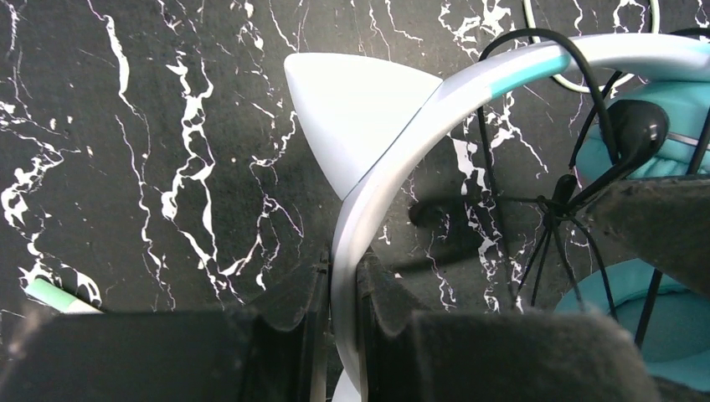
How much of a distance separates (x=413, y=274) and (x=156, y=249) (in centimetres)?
19.5

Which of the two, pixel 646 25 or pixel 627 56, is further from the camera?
pixel 646 25

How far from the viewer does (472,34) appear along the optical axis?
0.836 feet

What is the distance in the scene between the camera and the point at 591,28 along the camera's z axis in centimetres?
26.0

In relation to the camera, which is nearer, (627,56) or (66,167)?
(627,56)

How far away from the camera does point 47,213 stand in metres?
0.26

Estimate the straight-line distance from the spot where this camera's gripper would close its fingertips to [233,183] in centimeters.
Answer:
14.2

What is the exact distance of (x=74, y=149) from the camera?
24.8 centimetres

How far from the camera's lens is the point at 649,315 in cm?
14.5

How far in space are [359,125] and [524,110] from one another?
0.685ft

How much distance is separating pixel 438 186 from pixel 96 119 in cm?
24.7

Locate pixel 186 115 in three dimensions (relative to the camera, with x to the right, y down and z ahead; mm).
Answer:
(-113, -61, 250)

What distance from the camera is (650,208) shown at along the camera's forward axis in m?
0.08

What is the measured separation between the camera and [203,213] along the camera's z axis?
264 millimetres

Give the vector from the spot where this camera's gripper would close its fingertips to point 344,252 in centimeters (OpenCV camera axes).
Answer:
(0.1, -0.3, -3.6)

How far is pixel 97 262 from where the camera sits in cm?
26.5

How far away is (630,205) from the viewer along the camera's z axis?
0.09 metres

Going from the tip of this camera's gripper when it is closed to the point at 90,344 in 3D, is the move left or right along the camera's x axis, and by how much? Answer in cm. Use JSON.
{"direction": "left", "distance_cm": 2.1}

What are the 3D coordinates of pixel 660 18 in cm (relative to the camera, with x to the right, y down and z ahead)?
(22.9, -13.6, 26.3)

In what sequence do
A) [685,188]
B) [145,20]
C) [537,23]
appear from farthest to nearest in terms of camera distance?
[537,23], [145,20], [685,188]

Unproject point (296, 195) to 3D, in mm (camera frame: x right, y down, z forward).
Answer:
(-38, -7, 267)

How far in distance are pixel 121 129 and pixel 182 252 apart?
0.315ft

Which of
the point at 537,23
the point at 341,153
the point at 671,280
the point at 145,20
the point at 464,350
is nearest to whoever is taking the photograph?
the point at 464,350

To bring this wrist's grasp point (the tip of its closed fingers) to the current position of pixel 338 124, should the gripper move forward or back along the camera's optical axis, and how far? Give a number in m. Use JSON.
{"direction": "back", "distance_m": 0.038}

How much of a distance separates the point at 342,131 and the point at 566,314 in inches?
3.42

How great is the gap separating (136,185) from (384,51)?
0.20m
